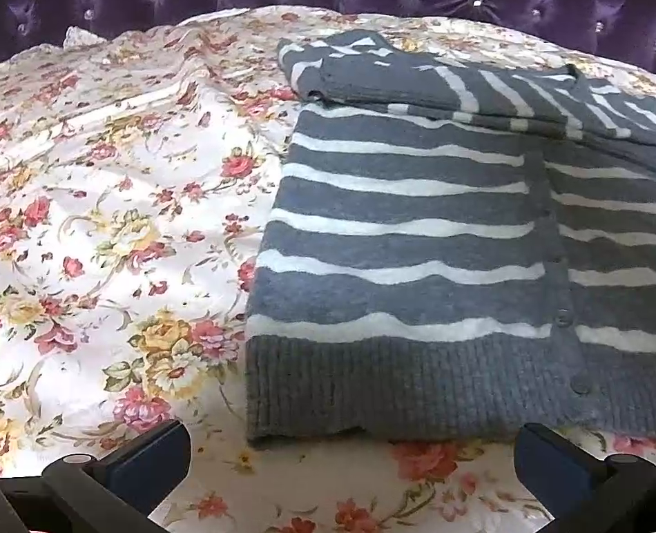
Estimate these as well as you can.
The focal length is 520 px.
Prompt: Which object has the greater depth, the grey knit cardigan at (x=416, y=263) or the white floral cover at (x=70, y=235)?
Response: The white floral cover.

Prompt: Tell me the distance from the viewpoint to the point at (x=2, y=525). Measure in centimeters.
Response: 6.2 cm.

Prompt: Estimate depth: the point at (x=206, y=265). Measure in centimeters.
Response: 24.8 cm.

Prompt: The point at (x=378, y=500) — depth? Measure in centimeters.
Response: 14.7 cm.

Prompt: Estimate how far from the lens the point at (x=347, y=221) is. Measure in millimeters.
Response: 262 mm.

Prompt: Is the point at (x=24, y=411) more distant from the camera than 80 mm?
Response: Yes.

